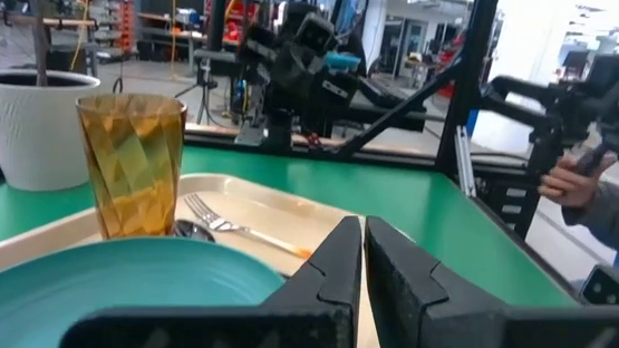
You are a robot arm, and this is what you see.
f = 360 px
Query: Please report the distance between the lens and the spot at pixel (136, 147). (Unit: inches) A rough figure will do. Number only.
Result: 13
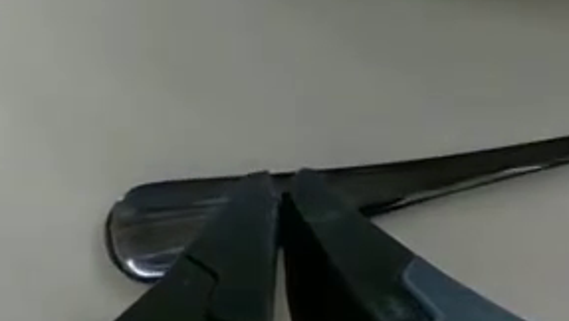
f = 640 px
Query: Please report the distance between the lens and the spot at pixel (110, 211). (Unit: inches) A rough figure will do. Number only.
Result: 5
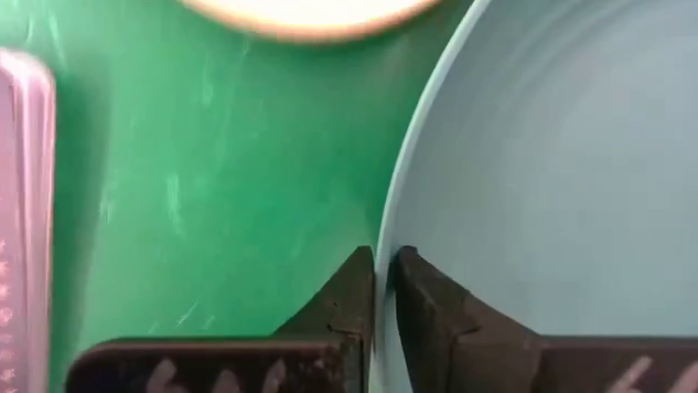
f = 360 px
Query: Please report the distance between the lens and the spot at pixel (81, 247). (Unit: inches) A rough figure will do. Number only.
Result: 6
